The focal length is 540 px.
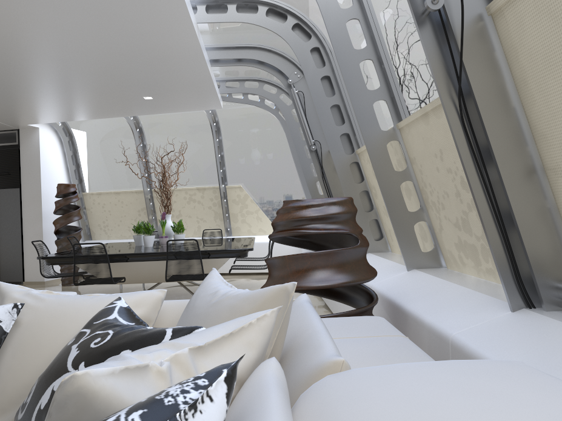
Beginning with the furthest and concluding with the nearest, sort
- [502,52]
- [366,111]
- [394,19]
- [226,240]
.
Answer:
[226,240]
[366,111]
[394,19]
[502,52]

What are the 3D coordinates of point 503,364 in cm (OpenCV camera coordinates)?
(43, 30, 105)

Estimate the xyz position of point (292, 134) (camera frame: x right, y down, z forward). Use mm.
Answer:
(178, -1182, 8321)

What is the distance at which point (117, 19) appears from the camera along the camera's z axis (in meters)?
4.69

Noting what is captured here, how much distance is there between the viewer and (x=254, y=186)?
34.0ft

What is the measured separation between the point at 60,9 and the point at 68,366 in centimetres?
393

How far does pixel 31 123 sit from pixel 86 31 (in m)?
5.19

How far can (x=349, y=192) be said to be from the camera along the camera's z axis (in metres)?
5.26

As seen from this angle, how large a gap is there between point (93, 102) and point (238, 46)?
8.70ft

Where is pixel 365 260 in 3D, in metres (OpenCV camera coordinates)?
(0.47, 0.28, 2.99)

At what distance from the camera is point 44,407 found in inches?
49.5

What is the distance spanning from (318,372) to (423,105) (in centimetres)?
249

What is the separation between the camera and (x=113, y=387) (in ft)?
2.57

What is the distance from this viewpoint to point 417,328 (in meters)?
2.64

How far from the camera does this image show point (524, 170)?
211 cm

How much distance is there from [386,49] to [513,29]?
1.71 m

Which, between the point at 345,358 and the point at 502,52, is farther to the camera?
the point at 502,52

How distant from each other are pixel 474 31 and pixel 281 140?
796 cm

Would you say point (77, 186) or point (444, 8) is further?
point (77, 186)

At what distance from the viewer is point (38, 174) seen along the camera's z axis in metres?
9.90

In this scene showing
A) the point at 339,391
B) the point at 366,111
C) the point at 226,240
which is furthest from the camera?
the point at 226,240

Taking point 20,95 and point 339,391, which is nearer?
point 339,391

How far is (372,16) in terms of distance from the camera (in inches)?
144
